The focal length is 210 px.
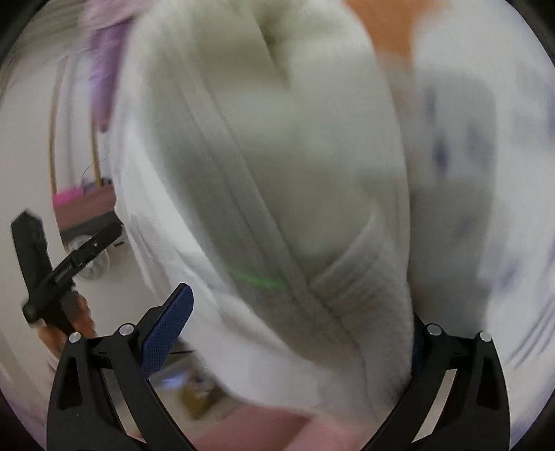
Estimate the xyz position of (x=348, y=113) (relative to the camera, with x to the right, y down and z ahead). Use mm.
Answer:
(31, -49, 81)

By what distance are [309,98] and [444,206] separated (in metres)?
0.078

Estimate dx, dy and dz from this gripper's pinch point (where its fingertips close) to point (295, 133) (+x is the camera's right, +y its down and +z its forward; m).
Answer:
(0.007, -0.080, -0.036)

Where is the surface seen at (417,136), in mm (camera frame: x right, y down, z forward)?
(58, -37, 69)

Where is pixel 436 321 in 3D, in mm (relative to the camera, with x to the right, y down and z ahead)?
(85, 51, 82)

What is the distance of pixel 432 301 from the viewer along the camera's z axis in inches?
3.27

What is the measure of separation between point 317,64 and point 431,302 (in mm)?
130

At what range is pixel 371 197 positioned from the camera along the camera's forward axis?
0.281ft

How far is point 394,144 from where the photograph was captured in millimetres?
74

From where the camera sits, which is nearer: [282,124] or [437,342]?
[437,342]

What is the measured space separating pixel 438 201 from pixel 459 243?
0.85 inches

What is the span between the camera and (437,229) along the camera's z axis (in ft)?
0.245

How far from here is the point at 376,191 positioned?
0.084 meters

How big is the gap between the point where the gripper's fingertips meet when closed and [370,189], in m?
0.079

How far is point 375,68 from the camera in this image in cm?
6.5

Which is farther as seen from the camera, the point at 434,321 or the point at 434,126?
the point at 434,321

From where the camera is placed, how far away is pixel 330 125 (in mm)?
87

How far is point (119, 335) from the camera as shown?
0.061 meters

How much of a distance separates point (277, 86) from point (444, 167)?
0.280 feet

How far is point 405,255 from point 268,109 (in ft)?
0.306

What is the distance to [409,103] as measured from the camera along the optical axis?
0.216 feet

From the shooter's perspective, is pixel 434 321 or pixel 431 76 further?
pixel 434 321
